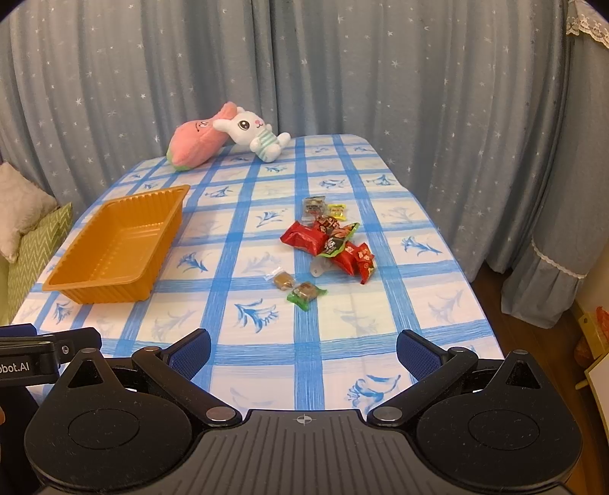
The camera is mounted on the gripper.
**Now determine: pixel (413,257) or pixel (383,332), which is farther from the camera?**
pixel (413,257)

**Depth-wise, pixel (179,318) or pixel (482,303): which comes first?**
pixel (179,318)

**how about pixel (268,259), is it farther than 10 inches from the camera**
yes

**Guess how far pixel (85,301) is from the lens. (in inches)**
14

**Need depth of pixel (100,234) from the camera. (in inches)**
18

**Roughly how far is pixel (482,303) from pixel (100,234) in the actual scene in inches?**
61

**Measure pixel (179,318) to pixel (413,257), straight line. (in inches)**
13

